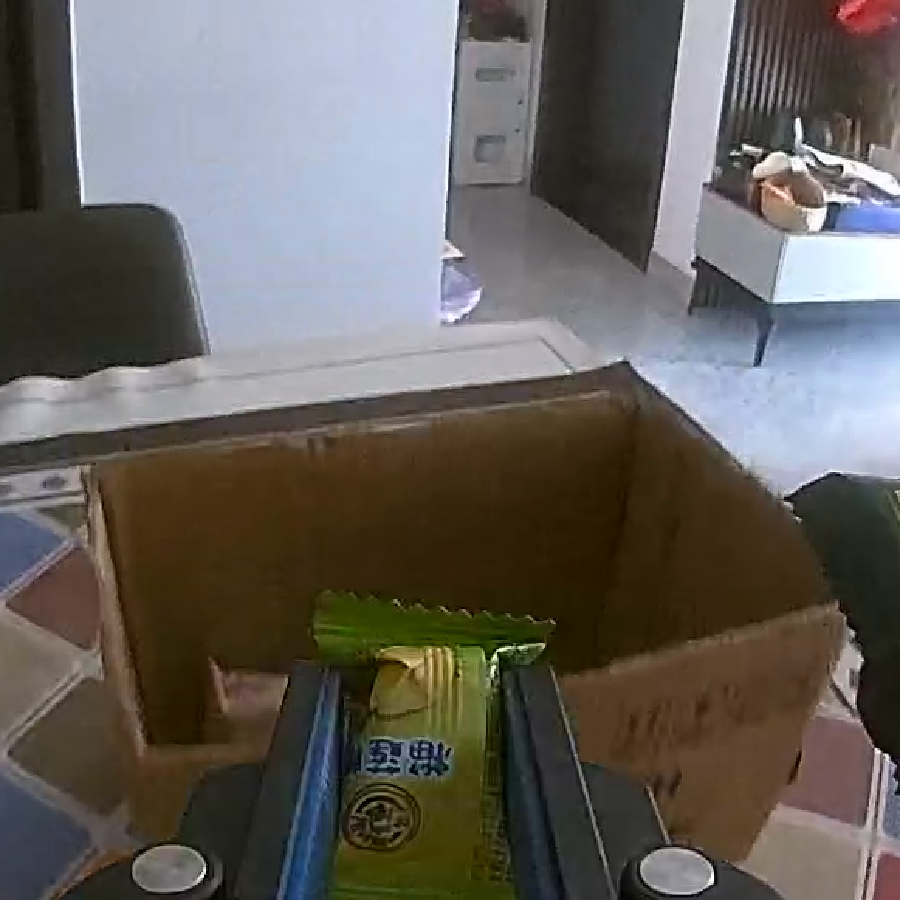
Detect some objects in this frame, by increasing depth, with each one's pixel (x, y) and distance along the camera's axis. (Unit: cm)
cardboard box: [696, 645]; 26.1 cm
white drawer unit: [491, 109]; 359.8 cm

